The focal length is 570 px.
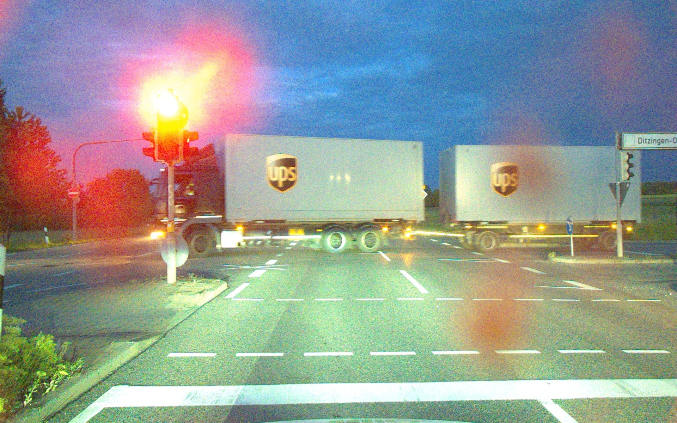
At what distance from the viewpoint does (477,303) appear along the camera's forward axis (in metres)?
9.46

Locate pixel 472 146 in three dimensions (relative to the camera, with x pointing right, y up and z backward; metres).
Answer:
(4.91, 2.24, -21.78)

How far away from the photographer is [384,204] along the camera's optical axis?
2099cm

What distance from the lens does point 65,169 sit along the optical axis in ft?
130

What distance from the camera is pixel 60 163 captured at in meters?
39.6

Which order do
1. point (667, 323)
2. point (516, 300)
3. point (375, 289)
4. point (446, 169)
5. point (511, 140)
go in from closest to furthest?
1. point (667, 323)
2. point (516, 300)
3. point (375, 289)
4. point (511, 140)
5. point (446, 169)

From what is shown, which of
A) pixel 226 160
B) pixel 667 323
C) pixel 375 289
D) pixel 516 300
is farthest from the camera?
pixel 226 160

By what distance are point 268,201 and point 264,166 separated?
116 centimetres

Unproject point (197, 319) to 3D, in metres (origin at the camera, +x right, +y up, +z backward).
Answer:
(-2.07, -1.50, -8.03)

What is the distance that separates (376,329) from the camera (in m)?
7.26

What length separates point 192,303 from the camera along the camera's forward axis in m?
9.12

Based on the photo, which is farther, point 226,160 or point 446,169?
point 446,169

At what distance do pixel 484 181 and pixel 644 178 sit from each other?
21.2ft

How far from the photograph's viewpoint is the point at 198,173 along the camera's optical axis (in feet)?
62.3

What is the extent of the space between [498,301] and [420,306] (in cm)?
153

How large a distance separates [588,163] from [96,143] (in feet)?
91.1

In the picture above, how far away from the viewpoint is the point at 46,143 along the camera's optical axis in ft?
127

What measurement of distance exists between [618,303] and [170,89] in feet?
28.5

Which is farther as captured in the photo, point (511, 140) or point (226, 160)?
point (511, 140)

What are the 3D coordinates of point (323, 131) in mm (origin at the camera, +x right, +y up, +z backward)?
(-733, 2606, -20262)

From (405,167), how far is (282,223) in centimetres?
498

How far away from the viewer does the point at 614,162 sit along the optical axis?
2226cm
